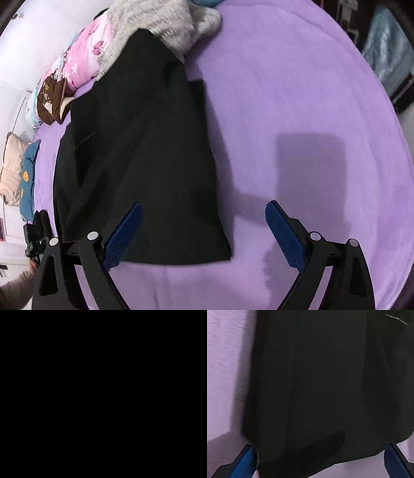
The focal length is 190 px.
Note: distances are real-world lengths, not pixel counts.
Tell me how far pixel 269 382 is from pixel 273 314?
0.058 m

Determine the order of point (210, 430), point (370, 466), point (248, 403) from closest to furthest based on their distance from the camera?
point (210, 430), point (248, 403), point (370, 466)

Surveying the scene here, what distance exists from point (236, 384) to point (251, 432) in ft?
0.138

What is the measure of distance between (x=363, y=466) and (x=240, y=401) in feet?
0.836

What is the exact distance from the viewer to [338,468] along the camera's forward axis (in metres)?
0.254

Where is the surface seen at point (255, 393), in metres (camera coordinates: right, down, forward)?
(-0.047, -0.001, 0.158)

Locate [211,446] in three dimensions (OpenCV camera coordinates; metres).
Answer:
(-0.075, 0.039, 0.125)

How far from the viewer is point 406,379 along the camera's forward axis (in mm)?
456

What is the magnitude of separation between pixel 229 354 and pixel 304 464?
4.85 inches

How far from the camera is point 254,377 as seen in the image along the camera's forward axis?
0.159 meters

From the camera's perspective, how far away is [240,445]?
0.474 feet

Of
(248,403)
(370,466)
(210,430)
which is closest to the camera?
(210,430)

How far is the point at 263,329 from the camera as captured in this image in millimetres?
166

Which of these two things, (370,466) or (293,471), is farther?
(370,466)

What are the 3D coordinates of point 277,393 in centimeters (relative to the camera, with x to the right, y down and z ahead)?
(-2.6, 0.0, 14.5)

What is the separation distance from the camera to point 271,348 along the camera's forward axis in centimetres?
14.4

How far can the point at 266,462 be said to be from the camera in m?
0.140

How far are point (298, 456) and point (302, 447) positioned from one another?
0.010m

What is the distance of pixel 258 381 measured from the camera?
0.160 meters

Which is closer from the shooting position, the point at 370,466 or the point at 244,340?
the point at 244,340

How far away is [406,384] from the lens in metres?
0.458

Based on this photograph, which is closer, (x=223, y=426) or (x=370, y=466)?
(x=223, y=426)

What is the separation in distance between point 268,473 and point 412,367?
20.27 inches
